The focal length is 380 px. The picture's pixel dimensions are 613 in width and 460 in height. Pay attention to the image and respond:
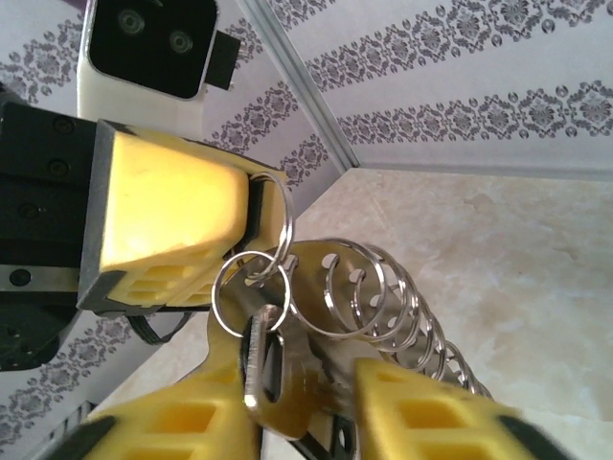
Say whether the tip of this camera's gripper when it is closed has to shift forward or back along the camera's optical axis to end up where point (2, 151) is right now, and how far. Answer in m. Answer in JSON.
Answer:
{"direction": "forward", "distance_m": 0.023}

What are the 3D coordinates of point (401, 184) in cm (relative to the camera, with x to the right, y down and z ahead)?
(17.0, -8.9, 67.4)

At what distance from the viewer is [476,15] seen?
17.67 inches

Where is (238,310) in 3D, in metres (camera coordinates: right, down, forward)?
(-0.017, 0.019, 0.091)

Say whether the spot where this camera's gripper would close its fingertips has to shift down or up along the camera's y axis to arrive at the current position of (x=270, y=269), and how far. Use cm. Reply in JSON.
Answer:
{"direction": "up", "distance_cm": 2.7}

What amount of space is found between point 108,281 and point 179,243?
0.025 meters

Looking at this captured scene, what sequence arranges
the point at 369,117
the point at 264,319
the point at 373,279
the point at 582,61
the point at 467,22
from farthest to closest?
the point at 369,117 → the point at 467,22 → the point at 582,61 → the point at 373,279 → the point at 264,319

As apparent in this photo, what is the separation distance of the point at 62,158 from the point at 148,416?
100 mm

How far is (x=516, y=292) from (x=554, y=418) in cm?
13.0

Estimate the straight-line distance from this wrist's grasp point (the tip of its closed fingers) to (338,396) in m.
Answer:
0.009

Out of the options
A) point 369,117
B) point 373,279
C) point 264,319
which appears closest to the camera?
point 264,319

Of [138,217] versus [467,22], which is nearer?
[138,217]

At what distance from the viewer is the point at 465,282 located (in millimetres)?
432

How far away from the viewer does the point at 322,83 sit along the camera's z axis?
771mm

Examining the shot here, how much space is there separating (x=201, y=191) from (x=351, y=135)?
781mm

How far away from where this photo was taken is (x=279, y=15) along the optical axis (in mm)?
720

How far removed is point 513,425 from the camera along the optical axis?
0.061m

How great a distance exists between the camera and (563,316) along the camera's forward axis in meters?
0.341

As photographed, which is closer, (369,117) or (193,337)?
(193,337)

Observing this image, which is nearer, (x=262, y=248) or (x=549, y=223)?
(x=262, y=248)

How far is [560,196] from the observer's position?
17.64 inches

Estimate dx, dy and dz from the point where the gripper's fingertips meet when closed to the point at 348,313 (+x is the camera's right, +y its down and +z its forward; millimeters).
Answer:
(11, -13, 10)

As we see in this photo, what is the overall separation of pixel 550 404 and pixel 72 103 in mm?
748

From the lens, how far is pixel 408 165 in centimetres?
74.2

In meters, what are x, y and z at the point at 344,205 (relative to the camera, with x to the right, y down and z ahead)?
(0.073, -0.055, 0.734)

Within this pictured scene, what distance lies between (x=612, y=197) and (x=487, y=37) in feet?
0.776

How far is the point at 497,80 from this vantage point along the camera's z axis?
487 mm
